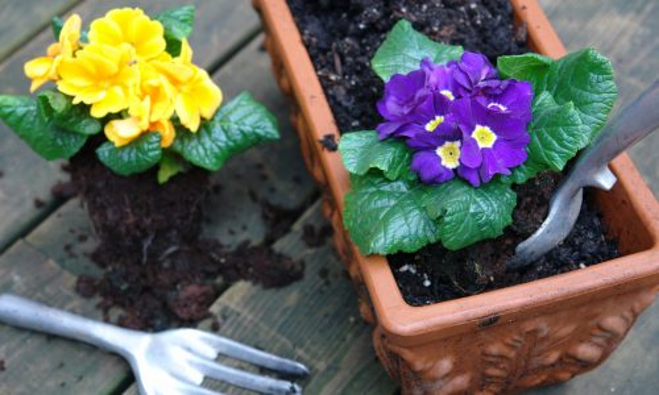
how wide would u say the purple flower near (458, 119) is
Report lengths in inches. 3.8 in
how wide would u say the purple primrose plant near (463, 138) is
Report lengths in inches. 7.4 in
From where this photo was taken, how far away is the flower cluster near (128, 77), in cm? 94.0 cm
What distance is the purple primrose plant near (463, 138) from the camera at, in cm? 84.2 cm
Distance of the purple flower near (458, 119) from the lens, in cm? 84.4 cm
